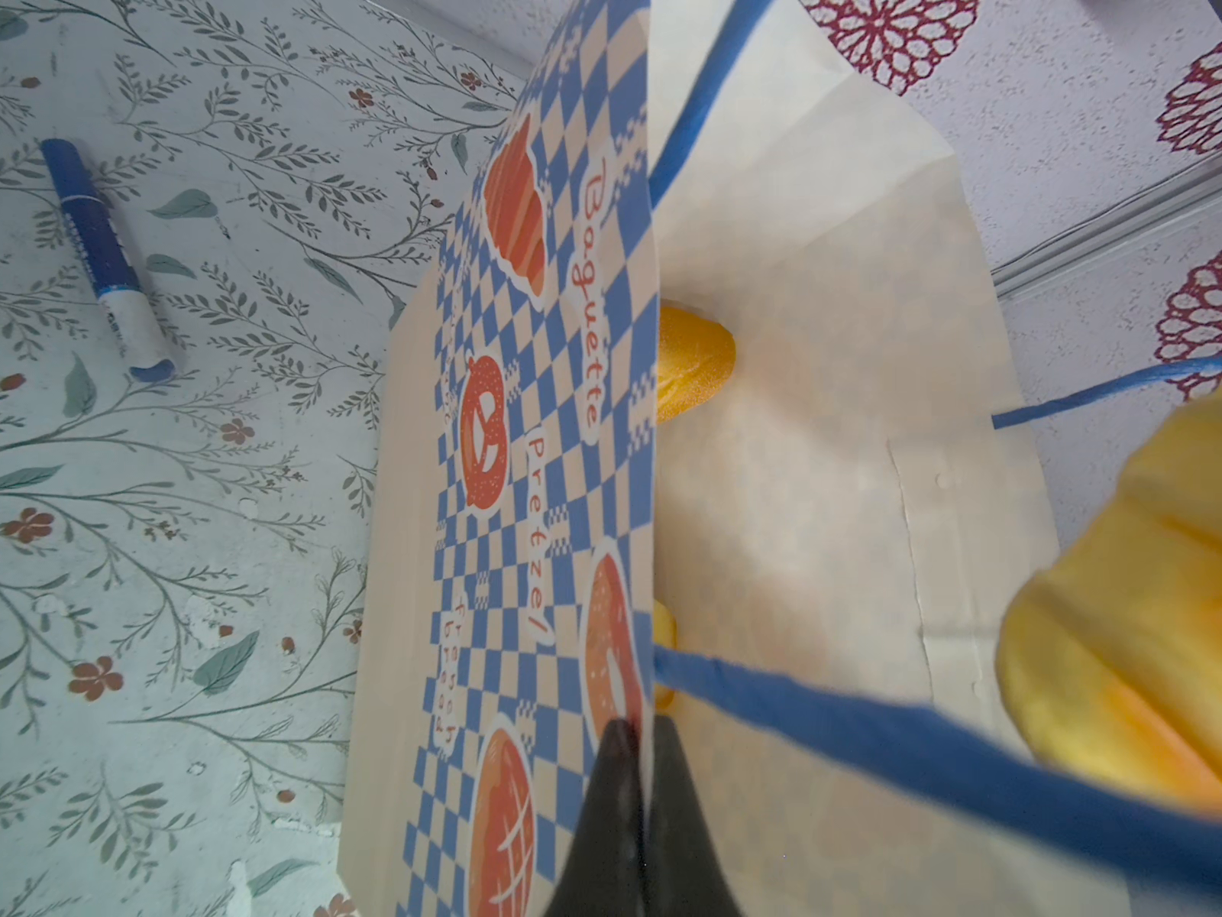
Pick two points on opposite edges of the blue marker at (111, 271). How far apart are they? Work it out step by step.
True size: about 13.7 cm
Edge pixels: (52, 138), (159, 380)
Size in the image = sqrt((159 - 52)^2 + (380 - 138)^2) = 265 px
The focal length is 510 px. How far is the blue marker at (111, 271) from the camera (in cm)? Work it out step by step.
Depth = focal length * true size / size in the image = 510 * 13.7 / 265 = 26.4 cm
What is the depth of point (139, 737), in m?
0.249
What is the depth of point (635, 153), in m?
0.099
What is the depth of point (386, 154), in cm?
37.8
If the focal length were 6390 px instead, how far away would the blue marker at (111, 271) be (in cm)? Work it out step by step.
Depth = focal length * true size / size in the image = 6390 * 13.7 / 265 = 330.4 cm
